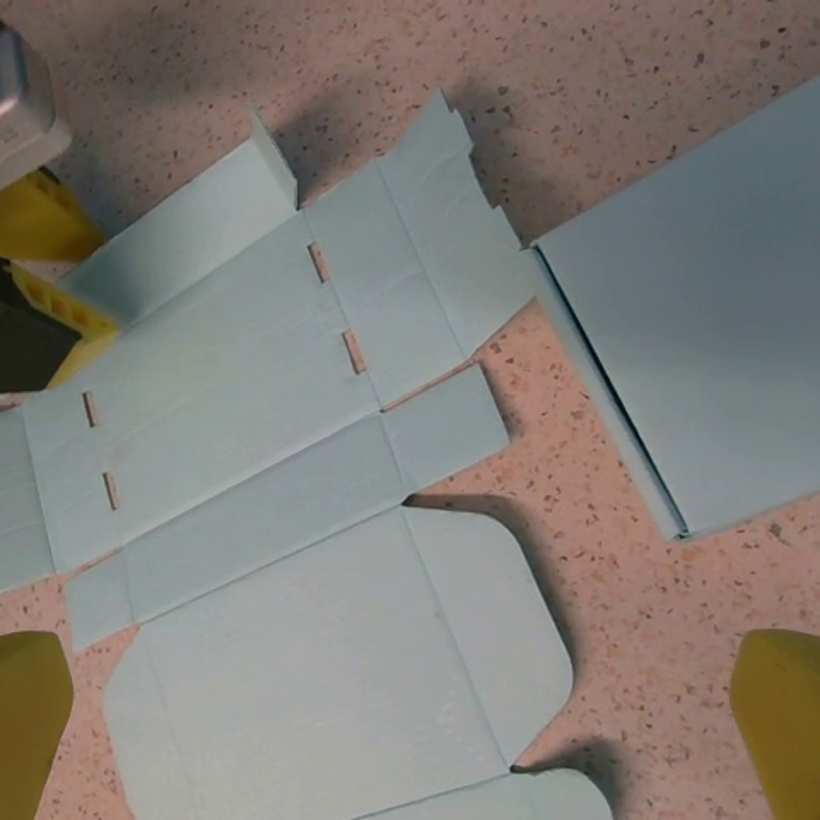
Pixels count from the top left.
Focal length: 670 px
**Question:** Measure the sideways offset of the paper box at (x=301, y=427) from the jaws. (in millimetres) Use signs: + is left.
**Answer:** 39

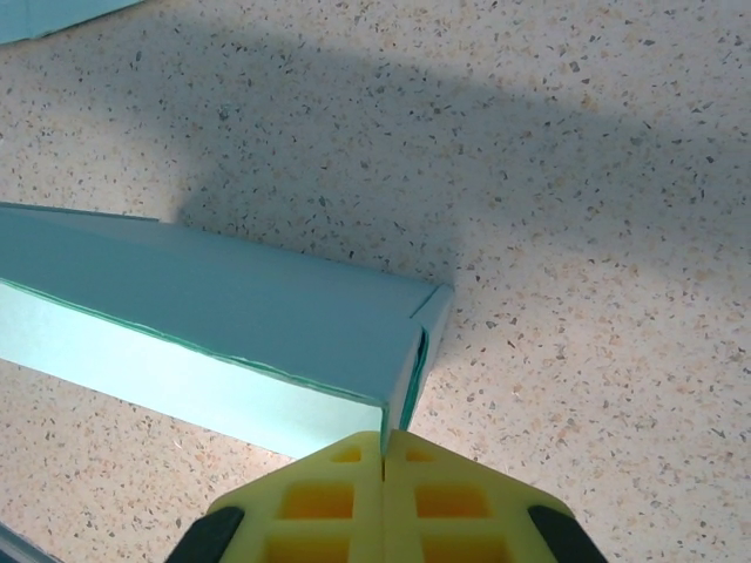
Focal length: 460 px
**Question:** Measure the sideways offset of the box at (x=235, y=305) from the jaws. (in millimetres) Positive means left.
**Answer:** 37

